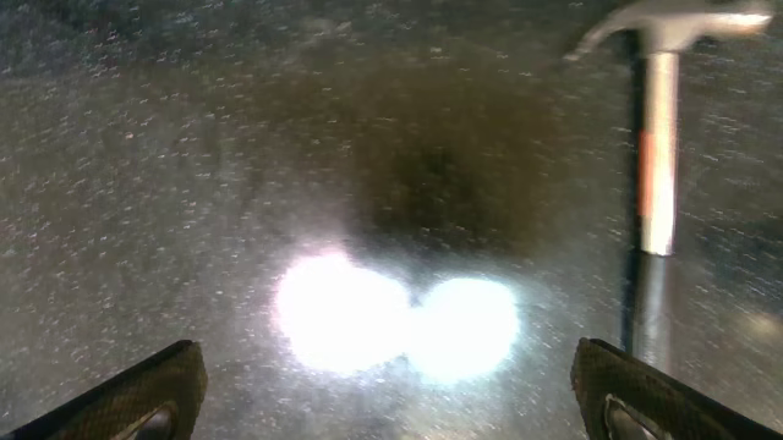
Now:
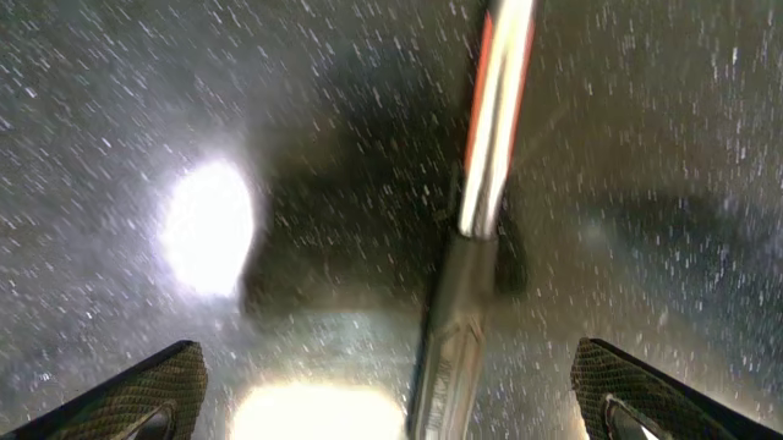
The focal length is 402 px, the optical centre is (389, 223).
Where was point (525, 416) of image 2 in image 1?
[711, 382]
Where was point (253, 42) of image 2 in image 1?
[511, 164]
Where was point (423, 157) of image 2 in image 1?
[615, 212]
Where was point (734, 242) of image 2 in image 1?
out of view
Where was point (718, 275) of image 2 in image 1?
out of view
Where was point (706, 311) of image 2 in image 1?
out of view
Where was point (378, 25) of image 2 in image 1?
[581, 145]
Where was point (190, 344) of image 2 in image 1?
on the gripper
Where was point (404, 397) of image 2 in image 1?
hidden
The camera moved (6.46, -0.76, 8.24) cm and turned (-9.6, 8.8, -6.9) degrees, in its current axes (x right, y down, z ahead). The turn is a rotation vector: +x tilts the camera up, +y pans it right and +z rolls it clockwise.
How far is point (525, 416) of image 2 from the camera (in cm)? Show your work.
Match in image 1: (711, 382)
Lens distortion: small
Corrected for the turn = (711, 382) rotated by (9.6, -8.8, 6.9) degrees = (593, 326)
Parallax in y = 326 - 416 = -90 px
Pixels from centre = 326 - 223 = 103 px
Depth = (focal length * move down - pixels from centre * move ahead) / parallax = (402 * (-0.76) - 103 * 8.24) / (-90) = (-305.52 - 848.72) / (-90) = -1154.24 / (-90) = 12.8 cm
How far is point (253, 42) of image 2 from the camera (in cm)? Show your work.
Match in image 1: (511, 164)
Lens distortion: small
Corrected for the turn = (511, 164) rotated by (9.6, -8.8, 6.9) degrees = (459, 108)
Parallax in x = 459 - 253 = 206 px
Pixels from centre = 459 - 389 = 70 px
Depth = (focal length * move right - pixels from centre * move ahead) / parallax = (402 * 6.46 - 70 * 8.24) / 206 = (2596.92 - 576.8) / 206 = 2020.12 / 206 = 9.8 cm
